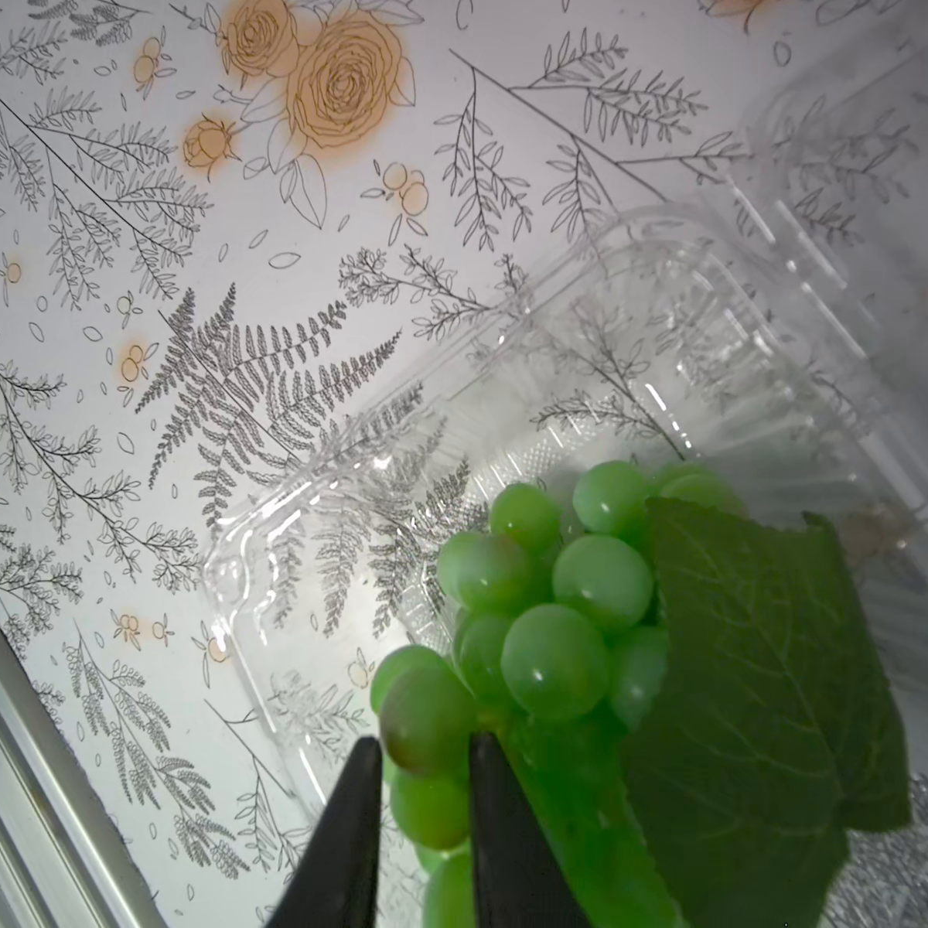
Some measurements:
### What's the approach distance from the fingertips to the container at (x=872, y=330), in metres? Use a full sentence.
The gripper's remaining advance to be level with the container at (x=872, y=330) is 0.066 metres.

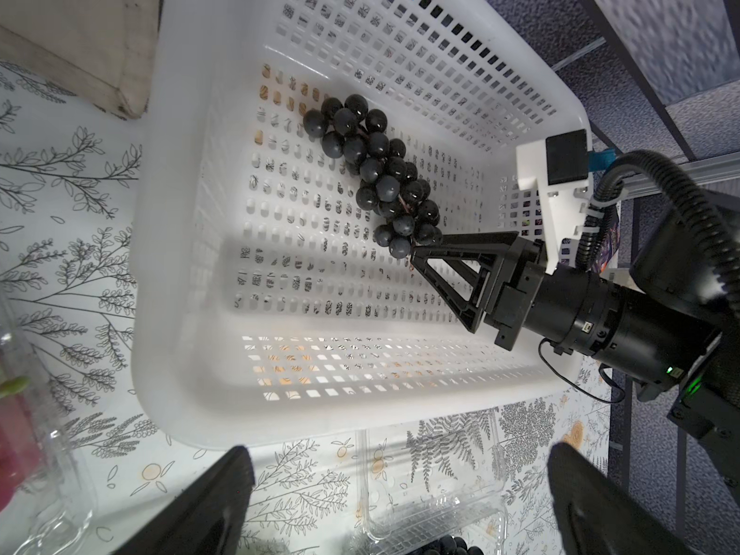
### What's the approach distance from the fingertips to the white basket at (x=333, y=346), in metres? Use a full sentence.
The gripper's remaining advance to be level with the white basket at (x=333, y=346) is 0.133 metres.

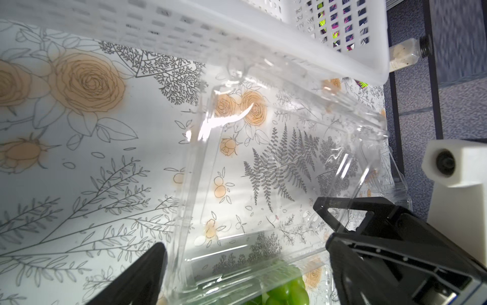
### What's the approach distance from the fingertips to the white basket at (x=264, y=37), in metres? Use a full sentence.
The gripper's remaining advance to be level with the white basket at (x=264, y=37) is 0.029 metres.

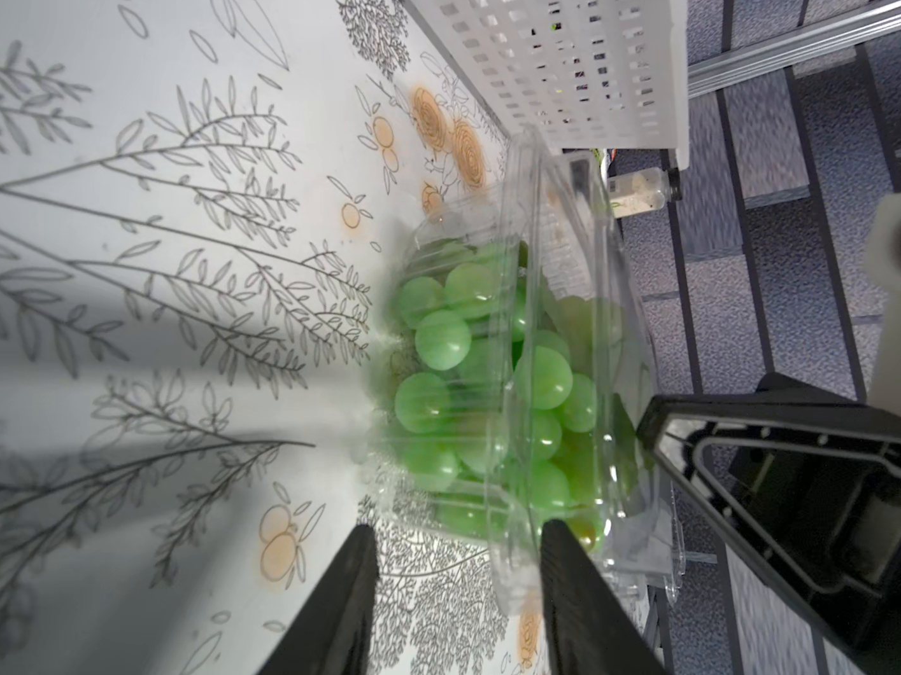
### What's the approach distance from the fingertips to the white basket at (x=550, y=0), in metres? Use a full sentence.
The gripper's remaining advance to be level with the white basket at (x=550, y=0) is 0.134 metres.

